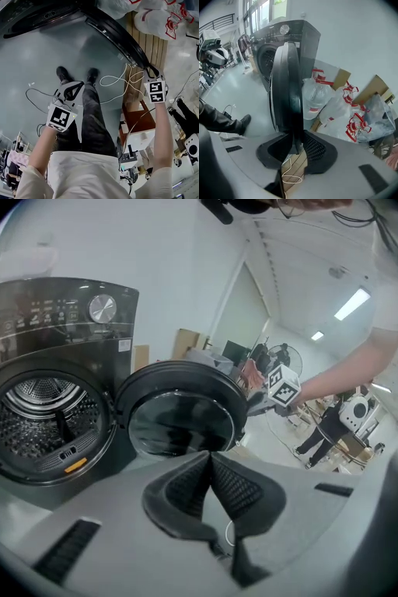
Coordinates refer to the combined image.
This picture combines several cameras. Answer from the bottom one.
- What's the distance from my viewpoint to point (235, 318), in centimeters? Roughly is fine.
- about 229 cm
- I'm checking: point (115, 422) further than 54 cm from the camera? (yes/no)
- no
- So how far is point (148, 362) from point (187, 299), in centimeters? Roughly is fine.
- about 86 cm
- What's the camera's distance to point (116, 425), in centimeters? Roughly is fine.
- about 42 cm
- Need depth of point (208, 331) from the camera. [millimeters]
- about 1709 mm
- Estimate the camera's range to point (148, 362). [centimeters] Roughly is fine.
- about 125 cm
